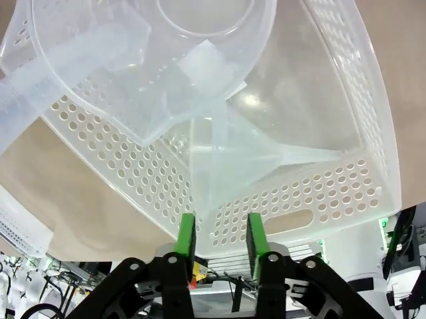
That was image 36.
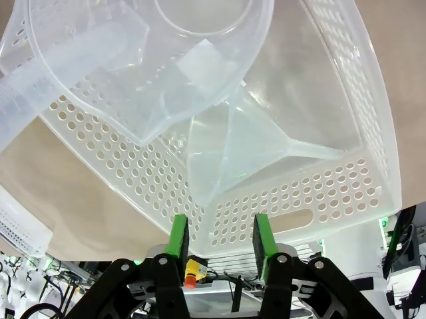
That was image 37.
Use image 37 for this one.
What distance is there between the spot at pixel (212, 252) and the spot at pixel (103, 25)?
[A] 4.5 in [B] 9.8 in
[B]
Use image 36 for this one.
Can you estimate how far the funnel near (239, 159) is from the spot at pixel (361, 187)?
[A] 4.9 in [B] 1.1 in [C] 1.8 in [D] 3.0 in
[A]
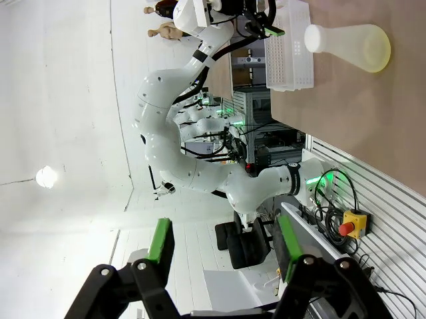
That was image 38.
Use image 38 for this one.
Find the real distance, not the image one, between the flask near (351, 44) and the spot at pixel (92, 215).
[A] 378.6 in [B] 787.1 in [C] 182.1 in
[C]
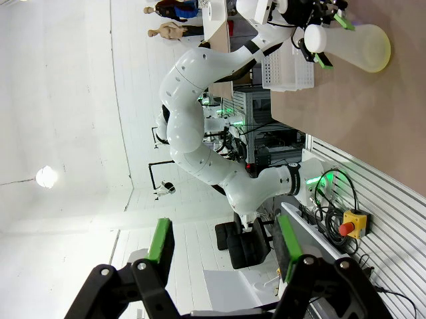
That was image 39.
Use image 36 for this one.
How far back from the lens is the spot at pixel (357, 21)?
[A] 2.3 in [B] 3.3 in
[B]
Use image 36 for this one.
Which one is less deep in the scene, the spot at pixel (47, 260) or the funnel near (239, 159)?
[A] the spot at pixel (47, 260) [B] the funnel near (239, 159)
[B]
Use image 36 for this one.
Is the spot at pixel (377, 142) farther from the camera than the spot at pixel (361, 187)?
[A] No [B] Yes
[A]
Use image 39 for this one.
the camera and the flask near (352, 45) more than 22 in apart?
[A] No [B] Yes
[A]
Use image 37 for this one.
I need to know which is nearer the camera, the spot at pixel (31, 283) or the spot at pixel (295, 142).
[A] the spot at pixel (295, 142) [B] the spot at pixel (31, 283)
[A]
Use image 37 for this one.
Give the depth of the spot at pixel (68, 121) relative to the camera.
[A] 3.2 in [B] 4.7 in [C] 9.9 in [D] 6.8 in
[D]
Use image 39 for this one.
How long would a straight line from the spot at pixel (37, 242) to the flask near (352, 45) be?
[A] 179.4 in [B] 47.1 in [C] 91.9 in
[A]
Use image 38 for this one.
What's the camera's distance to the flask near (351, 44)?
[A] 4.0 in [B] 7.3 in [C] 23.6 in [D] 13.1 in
[D]
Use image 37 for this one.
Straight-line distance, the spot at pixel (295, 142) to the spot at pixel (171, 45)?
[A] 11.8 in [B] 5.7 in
[B]
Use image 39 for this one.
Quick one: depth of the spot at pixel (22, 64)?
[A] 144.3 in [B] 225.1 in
[A]
